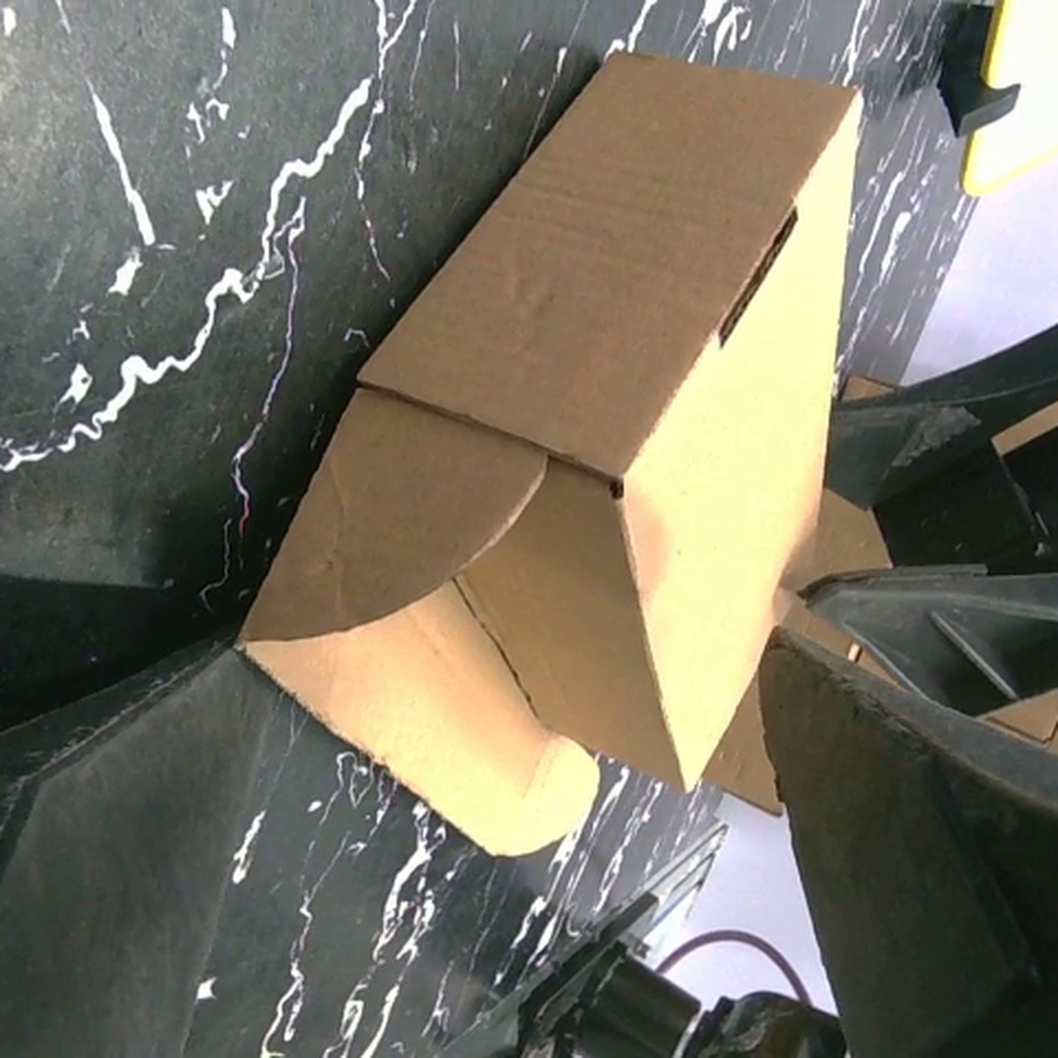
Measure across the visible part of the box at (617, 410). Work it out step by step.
Physical size ≈ 16.9 cm
Endpoints: (417, 791), (790, 81)
Size in pixels = √((790 − 417)² + (791 − 81)²) = 802 px
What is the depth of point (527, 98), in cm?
15.8
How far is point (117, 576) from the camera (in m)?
0.121
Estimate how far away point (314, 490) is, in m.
0.137
